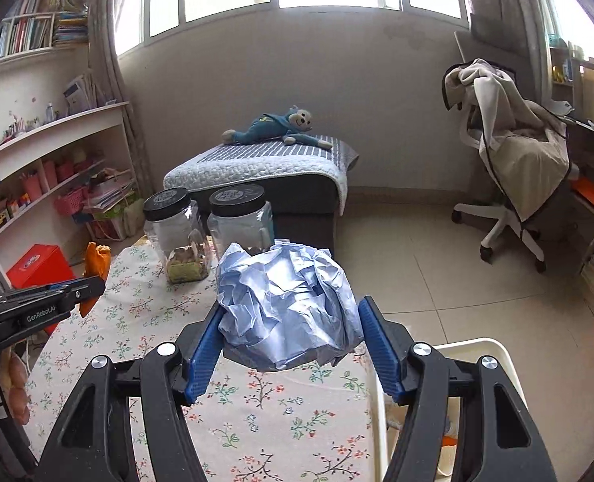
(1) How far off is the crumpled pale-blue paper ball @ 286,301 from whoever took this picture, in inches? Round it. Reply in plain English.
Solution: It's about 4in away.
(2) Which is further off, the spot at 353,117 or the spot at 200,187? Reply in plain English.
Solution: The spot at 353,117.
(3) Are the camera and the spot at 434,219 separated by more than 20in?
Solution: yes
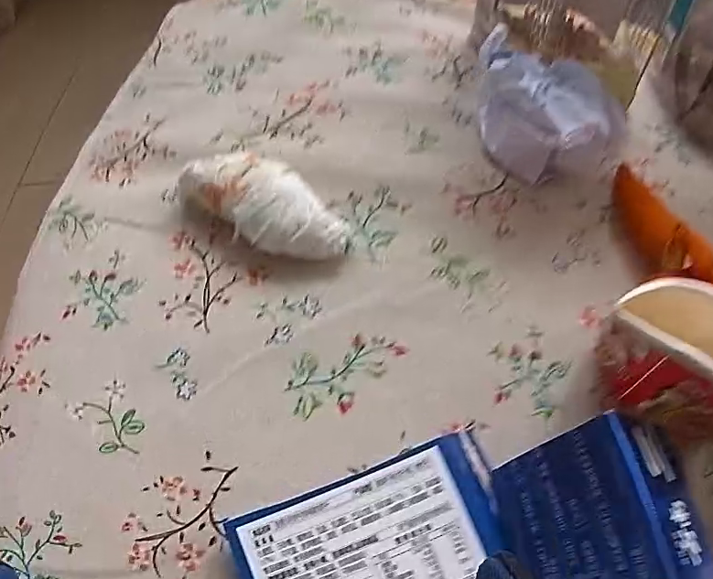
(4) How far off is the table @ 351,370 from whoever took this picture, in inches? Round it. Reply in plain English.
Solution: It's about 9in away.
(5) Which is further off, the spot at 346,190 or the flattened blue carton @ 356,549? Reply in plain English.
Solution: The spot at 346,190.
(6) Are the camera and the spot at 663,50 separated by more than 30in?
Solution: no
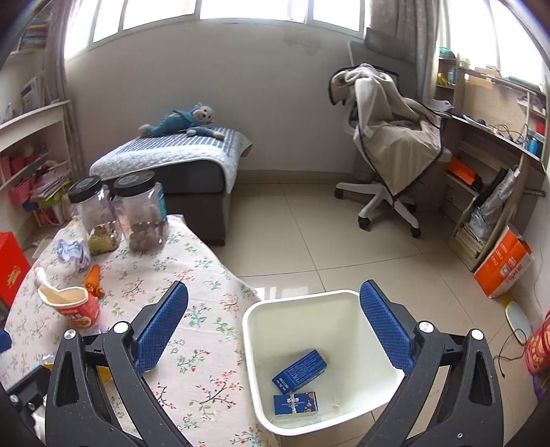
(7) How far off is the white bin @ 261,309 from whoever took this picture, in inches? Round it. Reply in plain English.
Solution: It's about 13in away.
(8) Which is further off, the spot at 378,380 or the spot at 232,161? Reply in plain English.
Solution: The spot at 232,161.
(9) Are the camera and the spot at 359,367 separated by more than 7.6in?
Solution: yes
